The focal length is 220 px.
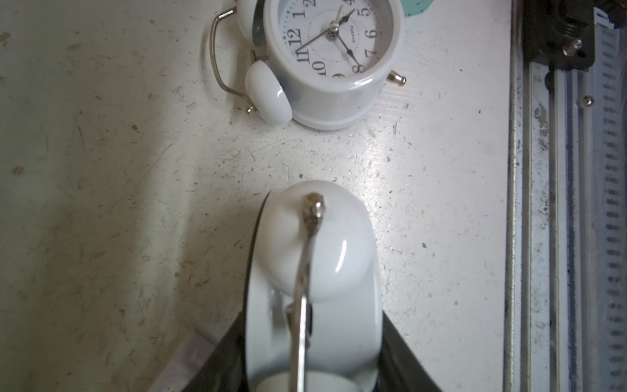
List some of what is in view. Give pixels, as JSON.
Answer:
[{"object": "clock", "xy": [325, 258]}]

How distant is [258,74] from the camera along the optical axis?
121mm

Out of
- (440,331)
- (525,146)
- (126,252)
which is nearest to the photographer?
(126,252)

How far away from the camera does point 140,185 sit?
0.456 ft

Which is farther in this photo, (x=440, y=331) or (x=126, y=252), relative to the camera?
(x=440, y=331)

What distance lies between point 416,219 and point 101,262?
21.4 centimetres

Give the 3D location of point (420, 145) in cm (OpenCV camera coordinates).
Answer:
(8.7, -3.8, 17.7)

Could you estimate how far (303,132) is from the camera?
160mm

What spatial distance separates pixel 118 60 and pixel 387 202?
0.205 meters

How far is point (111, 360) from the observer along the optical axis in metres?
0.130

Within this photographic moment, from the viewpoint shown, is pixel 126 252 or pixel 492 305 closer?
pixel 126 252

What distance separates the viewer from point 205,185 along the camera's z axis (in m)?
0.146

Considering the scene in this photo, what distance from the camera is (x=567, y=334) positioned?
18.5 cm

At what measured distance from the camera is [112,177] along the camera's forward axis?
0.136 meters

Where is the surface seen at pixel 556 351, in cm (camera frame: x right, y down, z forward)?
(20.5, 12.2, 18.2)

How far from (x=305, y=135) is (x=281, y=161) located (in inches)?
1.01

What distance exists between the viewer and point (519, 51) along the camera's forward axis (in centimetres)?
20.1

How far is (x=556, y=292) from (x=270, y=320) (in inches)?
10.15
